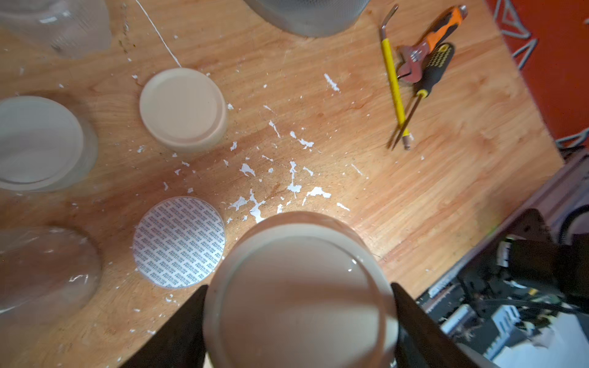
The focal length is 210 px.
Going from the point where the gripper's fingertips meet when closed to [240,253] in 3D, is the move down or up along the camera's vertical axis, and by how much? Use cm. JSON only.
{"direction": "up", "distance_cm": 2.3}

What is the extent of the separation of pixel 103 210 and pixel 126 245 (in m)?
0.04

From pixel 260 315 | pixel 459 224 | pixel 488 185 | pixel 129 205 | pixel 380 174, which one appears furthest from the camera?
pixel 488 185

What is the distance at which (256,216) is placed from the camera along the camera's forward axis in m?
0.24

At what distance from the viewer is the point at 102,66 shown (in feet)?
0.71

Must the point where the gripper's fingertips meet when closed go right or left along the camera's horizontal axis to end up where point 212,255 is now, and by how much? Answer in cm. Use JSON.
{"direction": "left", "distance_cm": 8.9}

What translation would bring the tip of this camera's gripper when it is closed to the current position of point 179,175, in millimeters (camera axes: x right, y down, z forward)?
(-128, -53, 128)

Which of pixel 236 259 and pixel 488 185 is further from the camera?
pixel 488 185

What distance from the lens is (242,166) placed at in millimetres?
241

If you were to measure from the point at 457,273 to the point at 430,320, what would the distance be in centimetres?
30.5

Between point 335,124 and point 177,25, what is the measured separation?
0.720ft

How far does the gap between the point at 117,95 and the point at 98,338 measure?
0.725ft

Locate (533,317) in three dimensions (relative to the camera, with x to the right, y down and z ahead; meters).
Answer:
(0.366, 0.205, 0.321)

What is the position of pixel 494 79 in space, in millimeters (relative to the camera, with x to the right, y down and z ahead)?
(355, -167, 373)

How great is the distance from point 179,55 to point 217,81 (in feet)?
0.16

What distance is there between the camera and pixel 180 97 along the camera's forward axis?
0.22 metres

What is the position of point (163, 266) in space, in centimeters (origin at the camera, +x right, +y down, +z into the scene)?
(-13.2, 8.1, 20.2)

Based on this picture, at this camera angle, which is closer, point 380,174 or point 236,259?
point 236,259

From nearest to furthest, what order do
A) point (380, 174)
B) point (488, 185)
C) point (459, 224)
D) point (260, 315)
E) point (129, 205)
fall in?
1. point (260, 315)
2. point (129, 205)
3. point (380, 174)
4. point (459, 224)
5. point (488, 185)

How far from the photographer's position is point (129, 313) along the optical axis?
197 millimetres

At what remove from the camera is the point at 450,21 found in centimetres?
34.5

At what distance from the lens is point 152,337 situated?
0.217ft

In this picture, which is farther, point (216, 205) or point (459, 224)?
point (459, 224)

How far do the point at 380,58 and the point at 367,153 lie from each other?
0.14 m

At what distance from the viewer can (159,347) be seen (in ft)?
0.21

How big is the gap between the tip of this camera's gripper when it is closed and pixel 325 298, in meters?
0.02

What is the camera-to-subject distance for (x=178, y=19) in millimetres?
244
